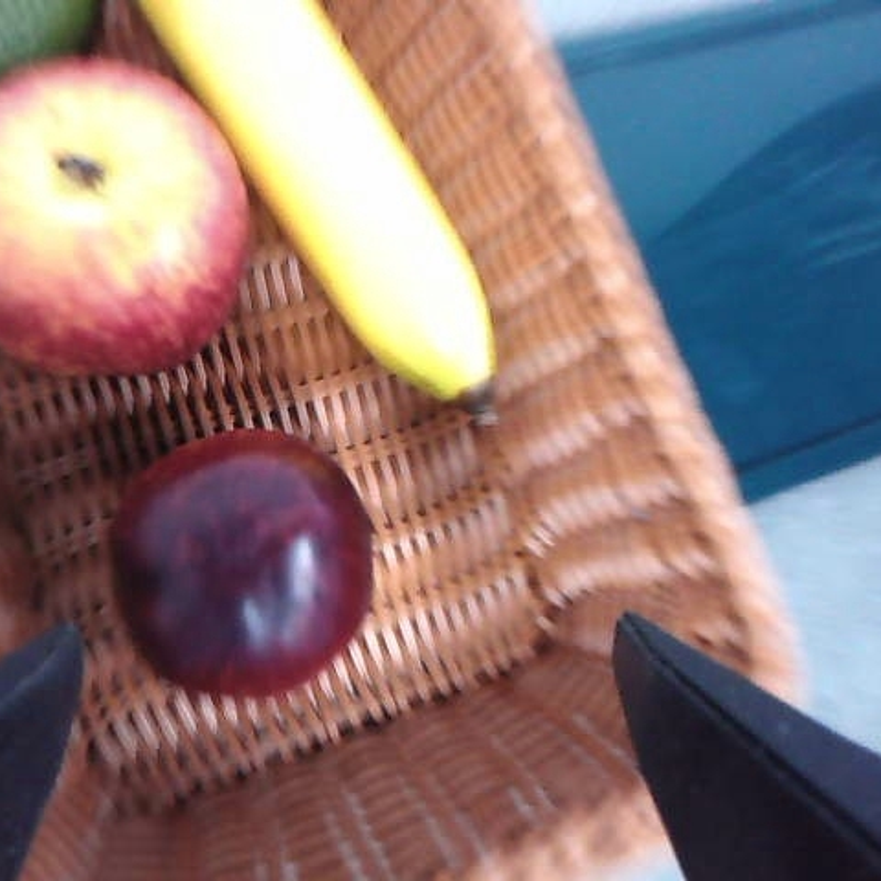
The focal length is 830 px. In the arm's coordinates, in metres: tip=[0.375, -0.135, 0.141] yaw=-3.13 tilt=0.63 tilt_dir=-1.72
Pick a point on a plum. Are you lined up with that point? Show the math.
Plum: pixel (241, 560)
Going straight down, the gripper lands at: (329, 647)
Error right in the image ≈ -0.019 m
Error up in the image ≈ 0.016 m
Image right, in the arm's axes = (cos(yaw), sin(yaw)) = (cos(-3.13), sin(-3.13)) = (-1.000, -0.012)
Image up, in the arm's axes = (-sin(yaw), cos(yaw)) = (0.012, -1.000)
Move = error right × image right + error up × image up = -0.019 × (-1.000, -0.012) + 0.016 × (0.012, -1.000) = (0.019, -0.016) m
Target = tip + move = (0.375, -0.135) + (0.019, -0.016) = (0.394, -0.151) m
Length of the move = √(0.019² + (-0.016)²) = 0.025 m
Lined up (within 0.02 m)? 0.025 ≥ 0.02, so no
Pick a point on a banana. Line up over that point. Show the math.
Banana: pixel (329, 193)
Going straight down, the gripper lands at: (329, 647)
Error right in the image ≈ 0.000 m
Error up in the image ≈ 0.109 m
Image right, in the arm's axes = (cos(yaw), sin(yaw)) = (cos(-3.13), sin(-3.13)) = (-1.000, -0.012)
Image up, in the arm's axes = (-sin(yaw), cos(yaw)) = (0.012, -1.000)
Move = error right × image right + error up × image up = 0.000 × (-1.000, -0.012) + 0.109 × (0.012, -1.000) = (0.001, -0.109) m
Target = tip + move = (0.375, -0.135) + (0.001, -0.109) = (0.376, -0.244) m
Length of the move = √(0.001² + (-0.109)²) = 0.109 m
Lined up before moving (within 0.02 m)? 0.109 ≥ 0.02, so no
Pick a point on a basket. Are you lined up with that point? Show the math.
Basket: pixel (560, 498)
Going straight down, the gripper lands at: (329, 647)
Error right in the image ≈ 0.064 m
Error up in the image ≈ 0.039 m
Image right, in the arm's axes = (cos(yaw), sin(yaw)) = (cos(-3.13), sin(-3.13)) = (-1.000, -0.012)
Image up, in the arm's axes = (-sin(yaw), cos(yaw)) = (0.012, -1.000)
Move = error right × image right + error up × image up = 0.064 × (-1.000, -0.012) + 0.039 × (0.012, -1.000) = (-0.064, -0.040) m
Target = tip + move = (0.375, -0.135) + (-0.064, -0.040) = (0.311, -0.175) m
Length of the move = √((-0.064)² + (-0.040)²) = 0.075 m
Lined up (within 0.02 m)? 0.075 ≥ 0.02, so no
